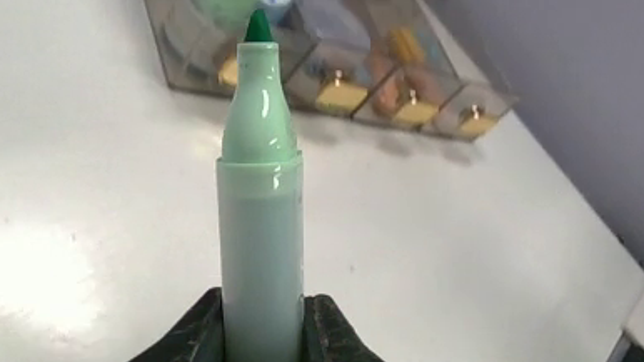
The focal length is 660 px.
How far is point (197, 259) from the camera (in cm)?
35.6
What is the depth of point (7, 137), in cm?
33.0
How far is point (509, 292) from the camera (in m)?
0.51
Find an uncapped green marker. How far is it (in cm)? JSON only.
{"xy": [259, 224], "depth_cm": 11.2}
